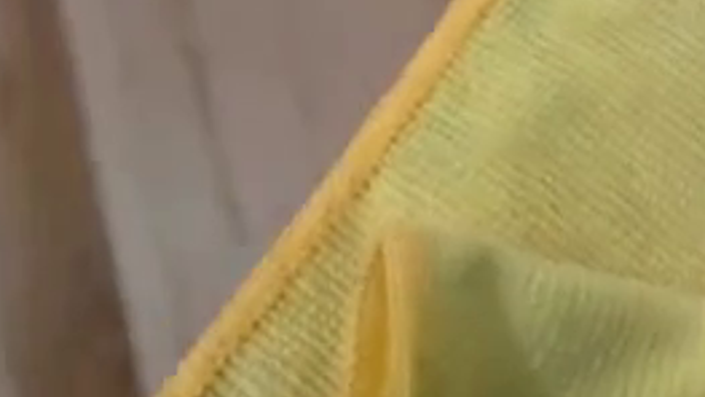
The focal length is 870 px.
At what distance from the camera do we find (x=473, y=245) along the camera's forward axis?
10.8cm

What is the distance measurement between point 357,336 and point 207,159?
33 mm

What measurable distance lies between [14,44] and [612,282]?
0.09 m

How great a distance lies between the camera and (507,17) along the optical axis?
0.12 m

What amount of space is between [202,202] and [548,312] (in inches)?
1.86

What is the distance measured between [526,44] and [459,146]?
0.02 metres

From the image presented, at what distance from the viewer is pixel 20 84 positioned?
0.386 ft

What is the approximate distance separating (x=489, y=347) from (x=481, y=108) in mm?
32

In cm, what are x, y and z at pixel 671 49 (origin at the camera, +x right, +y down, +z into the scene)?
(4.5, -2.1, 12.6)

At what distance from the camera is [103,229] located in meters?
0.11

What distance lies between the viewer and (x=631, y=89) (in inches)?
4.81

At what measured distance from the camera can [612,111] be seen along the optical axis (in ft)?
0.40

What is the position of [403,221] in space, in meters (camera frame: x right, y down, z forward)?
(0.006, 0.003, 0.110)

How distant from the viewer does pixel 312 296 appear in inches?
4.21

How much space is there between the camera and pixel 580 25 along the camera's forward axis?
12.5 centimetres

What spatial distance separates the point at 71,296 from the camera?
111 mm

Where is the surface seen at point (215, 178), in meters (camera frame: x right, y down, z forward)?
(-0.018, -0.002, 0.118)
